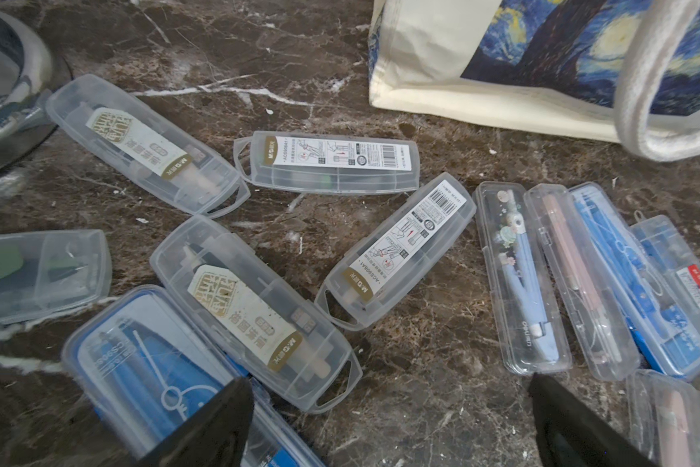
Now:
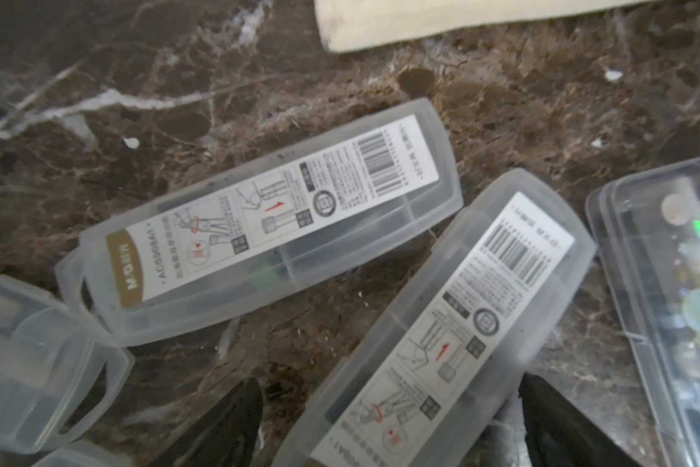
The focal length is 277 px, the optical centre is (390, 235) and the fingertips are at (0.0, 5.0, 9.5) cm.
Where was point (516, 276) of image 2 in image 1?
[442, 210]
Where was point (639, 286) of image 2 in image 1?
[486, 223]
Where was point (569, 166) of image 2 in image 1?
[468, 179]
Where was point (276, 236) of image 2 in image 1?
[338, 163]
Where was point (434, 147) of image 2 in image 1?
[412, 159]
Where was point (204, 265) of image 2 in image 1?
[304, 162]
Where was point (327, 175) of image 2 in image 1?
[366, 151]
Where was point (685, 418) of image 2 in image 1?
[496, 274]
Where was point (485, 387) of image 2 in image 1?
[427, 251]
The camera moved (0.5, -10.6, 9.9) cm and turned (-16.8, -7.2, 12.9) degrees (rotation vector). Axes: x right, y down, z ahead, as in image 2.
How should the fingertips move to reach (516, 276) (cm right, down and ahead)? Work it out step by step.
In image 1: (442, 210)
Lens distortion: small
Corrected for the turn = (442, 210) rotated by (16.8, 7.2, -12.9) degrees = (467, 105)
Parallax in y = 105 - 276 = -171 px
Pixels from centre = 105 - 235 = -130 px
Depth = (focal length · move down - pixels from centre · move ahead) / parallax = (277 · (-10.6) - (-130) · 9.9) / (-171) = (-2936.2 - (-1287)) / (-171) = -1649.2 / (-171) = 9.6 cm
Right of the camera = (x - centre x) · depth / focal length = (516 - 390) · 9.6 / 277 = 4.4 cm
Down from the camera = (y - centre y) · depth / focal length = (276 - 235) · 9.6 / 277 = 1.4 cm
From the fingertips = (right, down, depth) - fingertips = (4.4, 1.4, 9.6) - (0.0, 5.0, 9.5) = (4.4, -3.6, 0.1) cm
Between the fingers? no
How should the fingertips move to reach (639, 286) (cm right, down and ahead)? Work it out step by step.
In image 1: (486, 223)
Lens distortion: small
Corrected for the turn = (486, 223) rotated by (16.8, 7.2, -12.9) degrees = (520, 107)
Parallax in y = 107 - 286 = -179 px
Pixels from centre = 107 - 235 = -128 px
Depth = (focal length · move down - pixels from centre · move ahead) / parallax = (277 · (-10.6) - (-128) · 9.9) / (-179) = (-2936.2 - (-1267.2)) / (-179) = -1669 / (-179) = 9.3 cm
Right of the camera = (x - centre x) · depth / focal length = (639 - 390) · 9.3 / 277 = 8.4 cm
Down from the camera = (y - centre y) · depth / focal length = (286 - 235) · 9.3 / 277 = 1.7 cm
From the fingertips = (right, down, depth) - fingertips = (8.4, 1.7, 9.3) - (0.0, 5.0, 9.5) = (8.4, -3.3, -0.2) cm
Between the fingers? no
